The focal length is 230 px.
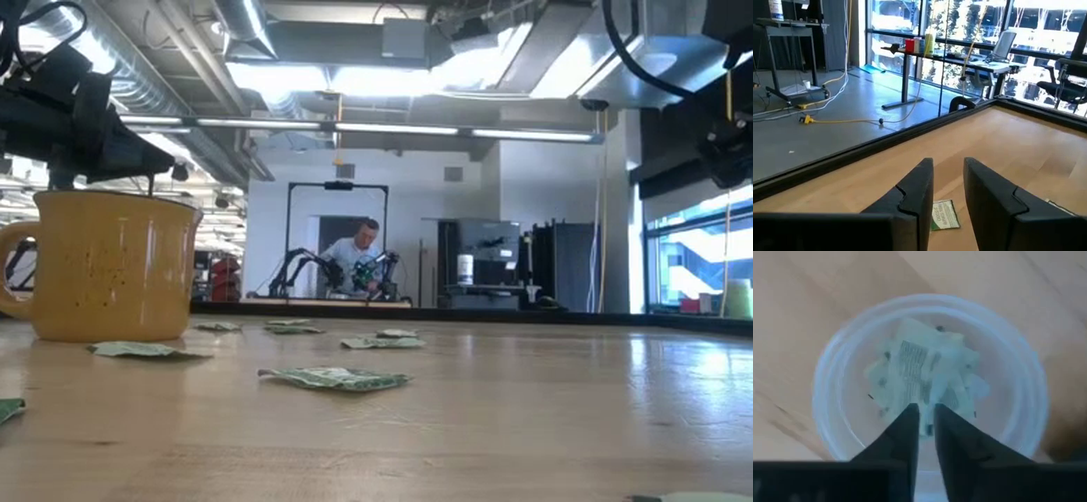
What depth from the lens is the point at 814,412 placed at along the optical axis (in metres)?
0.16

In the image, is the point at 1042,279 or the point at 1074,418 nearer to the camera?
the point at 1042,279

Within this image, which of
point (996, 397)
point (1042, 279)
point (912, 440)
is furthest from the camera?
point (996, 397)

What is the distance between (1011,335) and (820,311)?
0.392 feet

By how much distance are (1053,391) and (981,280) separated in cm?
8.4

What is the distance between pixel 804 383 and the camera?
0.523 ft

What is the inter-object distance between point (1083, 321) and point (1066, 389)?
0.141 feet

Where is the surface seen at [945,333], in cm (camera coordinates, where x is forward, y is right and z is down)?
(13.1, 1.4, -2.4)

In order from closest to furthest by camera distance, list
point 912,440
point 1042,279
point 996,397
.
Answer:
point 912,440 → point 1042,279 → point 996,397

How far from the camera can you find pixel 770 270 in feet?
0.44

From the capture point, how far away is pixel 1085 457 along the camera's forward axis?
14.7 centimetres

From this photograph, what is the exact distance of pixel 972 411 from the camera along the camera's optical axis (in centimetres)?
13.9

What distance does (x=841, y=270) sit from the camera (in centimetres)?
13.3

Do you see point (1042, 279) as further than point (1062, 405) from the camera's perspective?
No

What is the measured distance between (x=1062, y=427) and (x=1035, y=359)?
2.19 inches

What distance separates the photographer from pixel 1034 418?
152mm

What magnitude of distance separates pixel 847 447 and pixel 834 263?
0.13 metres

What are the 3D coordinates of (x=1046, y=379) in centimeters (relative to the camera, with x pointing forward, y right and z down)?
(14.8, 8.0, 0.2)

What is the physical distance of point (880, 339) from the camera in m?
0.14

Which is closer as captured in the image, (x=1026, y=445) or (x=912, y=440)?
(x=912, y=440)

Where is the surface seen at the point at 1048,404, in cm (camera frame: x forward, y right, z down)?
(15.4, 8.4, 1.9)

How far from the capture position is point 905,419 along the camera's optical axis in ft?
0.27

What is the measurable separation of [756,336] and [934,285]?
0.411ft
